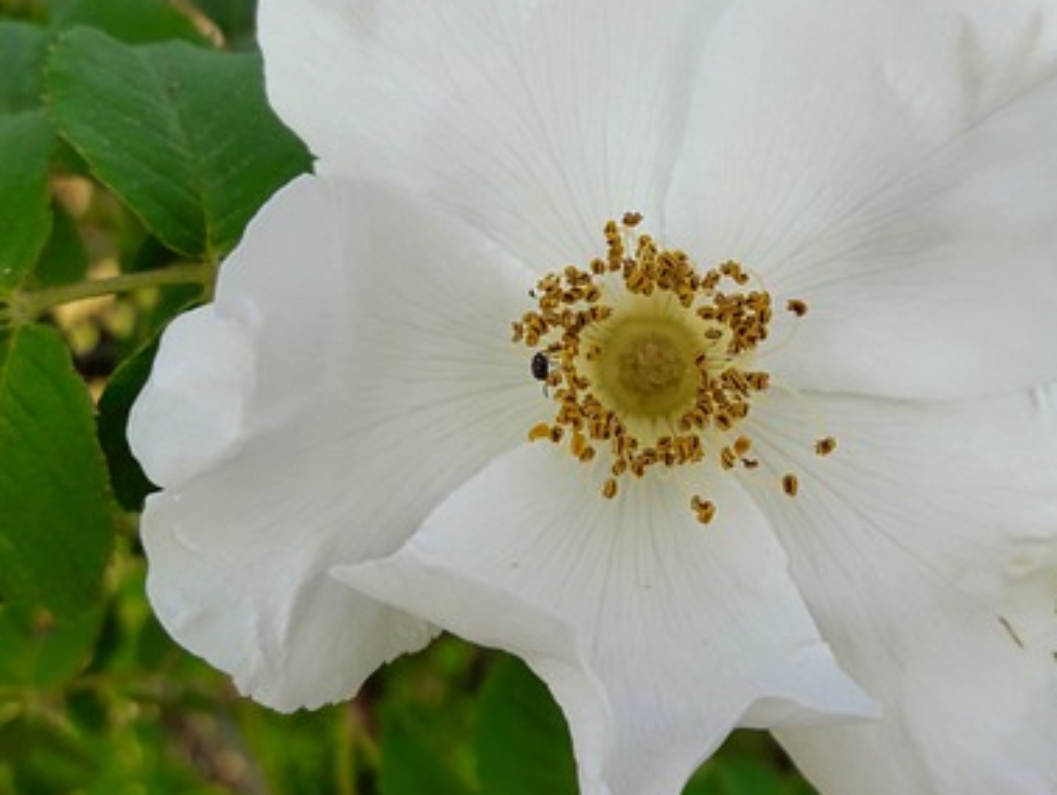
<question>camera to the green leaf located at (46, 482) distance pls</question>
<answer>162 mm</answer>
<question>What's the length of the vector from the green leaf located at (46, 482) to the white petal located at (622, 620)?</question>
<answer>40 mm</answer>
